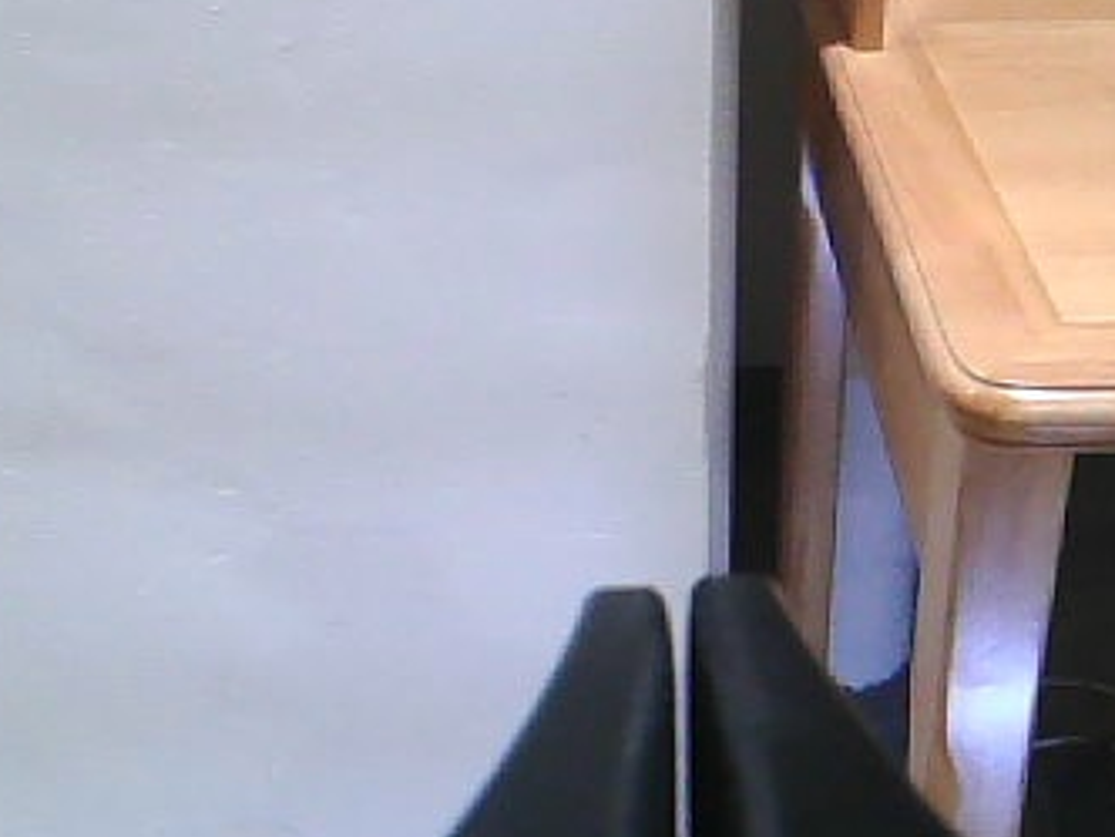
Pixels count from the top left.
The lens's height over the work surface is 0.292 m.
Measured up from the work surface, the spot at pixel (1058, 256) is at 0.000 m.
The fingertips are 0.206 m off the work surface.
